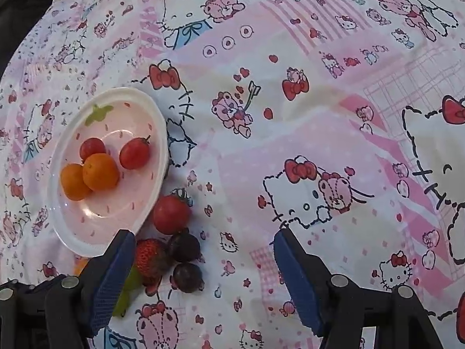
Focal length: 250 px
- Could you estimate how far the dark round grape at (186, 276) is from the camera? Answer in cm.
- 18.2 cm
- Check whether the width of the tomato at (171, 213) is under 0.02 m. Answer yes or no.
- no
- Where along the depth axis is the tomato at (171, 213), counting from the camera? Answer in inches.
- 7.7 in
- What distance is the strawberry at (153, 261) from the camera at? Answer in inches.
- 7.5 in
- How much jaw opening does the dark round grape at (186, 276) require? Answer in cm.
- 2.4 cm
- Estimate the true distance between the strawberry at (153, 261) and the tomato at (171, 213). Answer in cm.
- 4.4 cm
